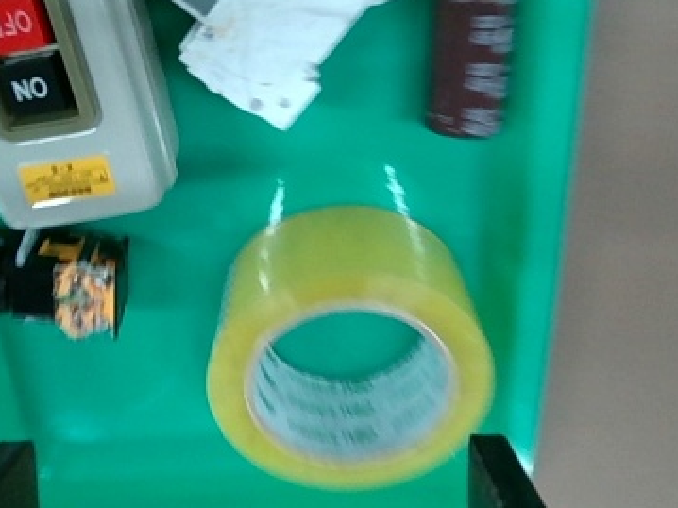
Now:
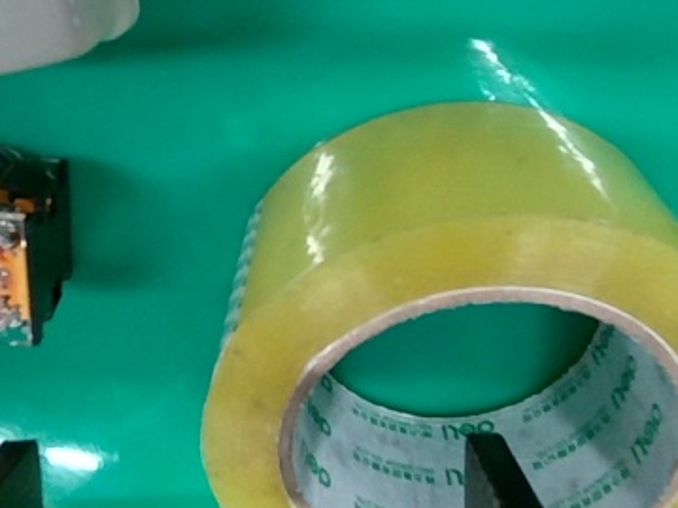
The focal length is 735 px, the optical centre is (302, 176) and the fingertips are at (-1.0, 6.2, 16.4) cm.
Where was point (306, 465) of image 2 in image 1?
[261, 400]
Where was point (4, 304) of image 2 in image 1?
[100, 317]
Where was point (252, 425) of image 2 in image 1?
[233, 375]
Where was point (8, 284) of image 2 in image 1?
[103, 306]
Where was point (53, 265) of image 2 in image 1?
[122, 295]
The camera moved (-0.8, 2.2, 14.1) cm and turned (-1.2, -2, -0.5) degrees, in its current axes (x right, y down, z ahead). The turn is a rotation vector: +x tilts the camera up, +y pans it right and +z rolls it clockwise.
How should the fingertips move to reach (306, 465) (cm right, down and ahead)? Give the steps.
Match in image 1: (261, 400)
Lens distortion: small
Without the rotation = (261, 400) rotated by (1.2, 2, 0.5) degrees = (285, 383)
Disparity in y = 383 - 465 = -82 px
Pixels from centre = 383 - 176 = 207 px
Depth = (focal length · move down - pixels from centre · move ahead) / disparity = (735 · 2.2 - 207 · 14.1) / (-82) = (1617 - 2918.7) / (-82) = -1301.7 / (-82) = 15.9 cm
Right of the camera = (x - centre x) · depth / focal length = (306 - 302) · 15.9 / 735 = 0.1 cm
Down from the camera = (y - centre y) · depth / focal length = (465 - 176) · 15.9 / 735 = 6.3 cm
Offset = (right, down, depth) - fingertips = (0.1, 6.3, 15.9) - (-1.0, 6.2, 16.4) = (1.1, 0.1, -0.5) cm
Between the fingers? yes
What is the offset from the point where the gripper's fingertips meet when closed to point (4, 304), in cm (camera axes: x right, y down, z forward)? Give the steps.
Match in image 1: (100, 317)
Lens distortion: small
Without the rotation = (100, 317) rotated by (1.2, 2, 0.5) degrees = (127, 298)
Disparity in x = 127 - 4 = 123 px
Pixels from centre = 127 - 302 = -175 px
Depth = (focal length · move right - pixels from centre · move ahead) / disparity = (735 · (-0.8) - (-175) · 14.1) / 123 = (-588 - (-2467.5)) / 123 = 1879.5 / 123 = 15.3 cm
Right of the camera = (x - centre x) · depth / focal length = (4 - 302) · 15.3 / 735 = -6.2 cm
Down from the camera = (y - centre y) · depth / focal length = (304 - 176) · 15.3 / 735 = 2.7 cm
Offset = (right, down, depth) - fingertips = (-6.2, 2.7, 15.3) - (-1.0, 6.2, 16.4) = (-5.2, -3.5, -1.1) cm
Between the fingers? no
